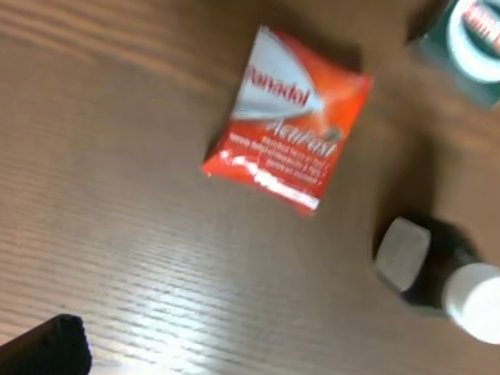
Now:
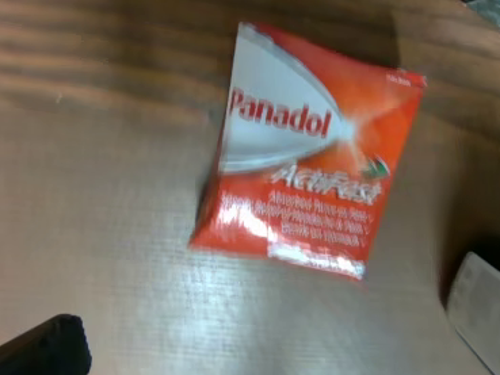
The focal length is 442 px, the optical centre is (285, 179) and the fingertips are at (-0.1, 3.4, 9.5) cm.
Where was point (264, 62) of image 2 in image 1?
[273, 51]
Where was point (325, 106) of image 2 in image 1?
[307, 86]
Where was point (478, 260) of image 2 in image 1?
[401, 219]
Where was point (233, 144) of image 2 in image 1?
[244, 100]
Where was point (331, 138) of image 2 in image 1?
[307, 108]
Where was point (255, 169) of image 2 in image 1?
[255, 119]
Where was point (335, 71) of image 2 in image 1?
[317, 65]
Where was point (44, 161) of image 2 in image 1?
[104, 100]
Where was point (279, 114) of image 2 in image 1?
[277, 86]
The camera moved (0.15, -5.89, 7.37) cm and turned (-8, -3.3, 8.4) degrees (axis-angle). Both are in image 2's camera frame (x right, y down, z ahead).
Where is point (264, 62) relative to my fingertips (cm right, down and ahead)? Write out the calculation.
Match in image 1: (273, 51)
Lens distortion: small
Corrected for the turn = (273, 51) rotated by (8, 3.3, -8.4) degrees = (274, -17)
Disparity in y = -17 - 62 = -79 px
Pixels from centre = -17 - 179 = -196 px
Depth = (focal length * move down - pixels from centre * move ahead) / disparity = (442 * (-5.89) - (-196) * 7.37) / (-79) = (-2603.38 - (-1444.52)) / (-79) = -1158.86 / (-79) = 14.7 cm
Right of the camera = (x - centre x) * depth / focal length = (264 - 285) * 14.7 / 442 = -0.7 cm
Down from the camera = (y - centre y) * depth / focal length = (62 - 179) * 14.7 / 442 = -3.9 cm
From the fingertips = (right, down, depth) - fingertips = (-0.7, -3.9, 14.7) - (-0.1, 3.4, 9.5) = (-0.6, -7.3, 5.2) cm
Is that point where the fingertips would close? no
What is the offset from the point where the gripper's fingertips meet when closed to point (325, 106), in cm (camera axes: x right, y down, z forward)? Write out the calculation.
Match in image 1: (307, 86)
Lens distortion: small
Corrected for the turn = (307, 86) rotated by (8, 3.3, -8.4) degrees = (315, 15)
Disparity in y = 15 - 106 = -91 px
Pixels from centre = 15 - 179 = -164 px
Depth = (focal length * move down - pixels from centre * move ahead) / disparity = (442 * (-5.89) - (-164) * 7.37) / (-91) = (-2603.38 - (-1208.68)) / (-91) = -1394.7 / (-91) = 15.3 cm
Right of the camera = (x - centre x) * depth / focal length = (325 - 285) * 15.3 / 442 = 1.4 cm
Down from the camera = (y - centre y) * depth / focal length = (106 - 179) * 15.3 / 442 = -2.5 cm
From the fingertips = (right, down, depth) - fingertips = (1.4, -2.5, 15.3) - (-0.1, 3.4, 9.5) = (1.5, -5.9, 5.8) cm
Is that point where the fingertips would close? no
